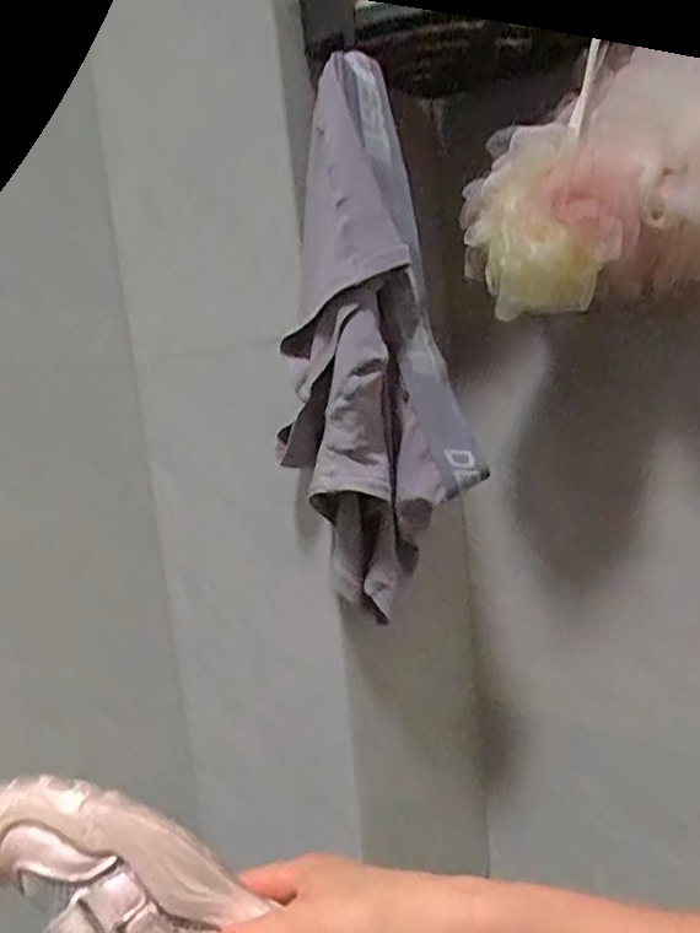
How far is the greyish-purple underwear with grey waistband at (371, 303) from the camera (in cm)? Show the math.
Opposite edges: (339, 52), (385, 622)
Physical size ~ 42.0 cm
Size in the image = sqrt((385 - 339)**2 + (622 - 52)**2) = 572 px
Focal length ~ 730 px
Depth = focal length * physical size / size in the image = 730 * 42.0 / 572 = 53.6 cm
